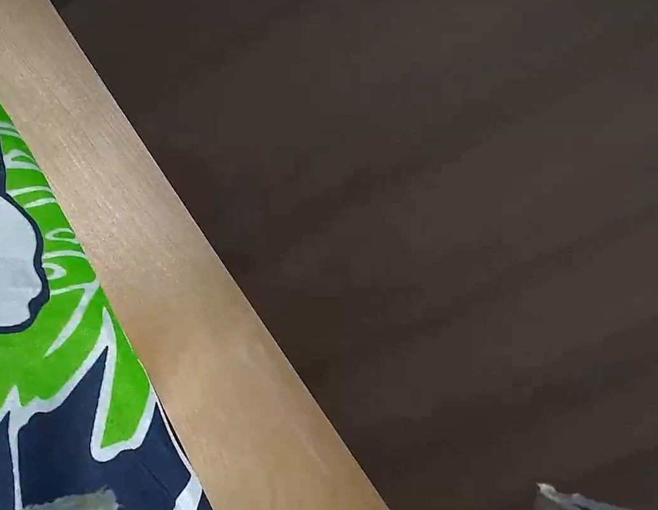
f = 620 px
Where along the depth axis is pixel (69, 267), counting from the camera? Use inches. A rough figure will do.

9

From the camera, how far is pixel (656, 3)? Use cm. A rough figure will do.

76

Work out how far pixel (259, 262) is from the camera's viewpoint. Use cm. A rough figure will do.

94

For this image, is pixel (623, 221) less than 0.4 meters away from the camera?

No

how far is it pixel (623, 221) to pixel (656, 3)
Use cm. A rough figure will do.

28

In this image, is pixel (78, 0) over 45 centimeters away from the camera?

Yes

